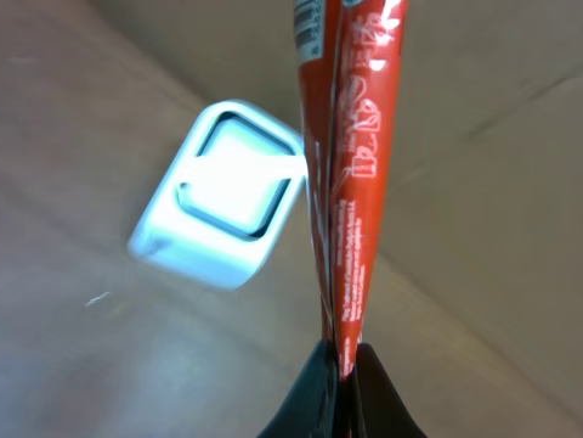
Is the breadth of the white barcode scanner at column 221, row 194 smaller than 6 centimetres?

Nope

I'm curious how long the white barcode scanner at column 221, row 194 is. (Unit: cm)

14.6

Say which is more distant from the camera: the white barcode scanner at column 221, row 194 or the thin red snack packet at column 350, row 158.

white barcode scanner

